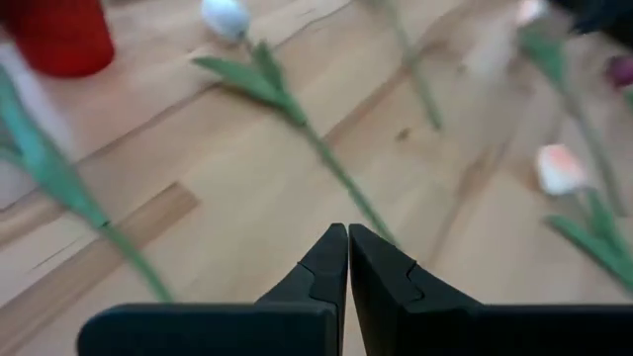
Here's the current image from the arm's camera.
Measure the gap from the fingertips to the leaf at [238, 74]. Answer: 0.189m
